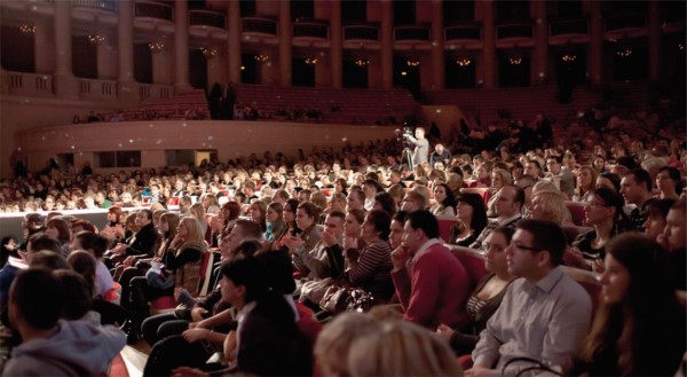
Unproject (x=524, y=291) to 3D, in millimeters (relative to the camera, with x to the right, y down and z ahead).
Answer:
(750, 426, 2865)

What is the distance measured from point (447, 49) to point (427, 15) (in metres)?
1.89

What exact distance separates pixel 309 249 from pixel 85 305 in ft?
8.79

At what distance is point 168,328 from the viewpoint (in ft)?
14.4

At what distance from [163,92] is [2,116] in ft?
17.6

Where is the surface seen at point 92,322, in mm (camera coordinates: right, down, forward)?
(-981, 523, 2705)

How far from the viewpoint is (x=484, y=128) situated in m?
23.4

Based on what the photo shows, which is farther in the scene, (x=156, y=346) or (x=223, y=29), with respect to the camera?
(x=223, y=29)

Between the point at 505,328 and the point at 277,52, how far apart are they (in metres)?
25.8

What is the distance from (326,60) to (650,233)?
26059mm

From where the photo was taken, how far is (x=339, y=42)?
27984 mm

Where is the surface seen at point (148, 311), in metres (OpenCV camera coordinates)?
(-1.61, 1.01, 5.73)

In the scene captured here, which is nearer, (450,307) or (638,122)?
(450,307)

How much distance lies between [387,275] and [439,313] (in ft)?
2.35

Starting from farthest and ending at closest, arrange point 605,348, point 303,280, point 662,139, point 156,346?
point 662,139 → point 303,280 → point 156,346 → point 605,348

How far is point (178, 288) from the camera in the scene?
5121mm

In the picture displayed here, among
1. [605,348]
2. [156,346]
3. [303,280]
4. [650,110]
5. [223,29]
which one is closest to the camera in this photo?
[605,348]

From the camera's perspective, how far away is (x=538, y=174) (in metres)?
7.72

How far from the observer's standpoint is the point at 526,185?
599cm

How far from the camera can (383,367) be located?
1.47m

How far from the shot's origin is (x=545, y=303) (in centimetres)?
274

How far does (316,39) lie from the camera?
2767 centimetres

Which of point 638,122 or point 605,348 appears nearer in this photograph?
point 605,348
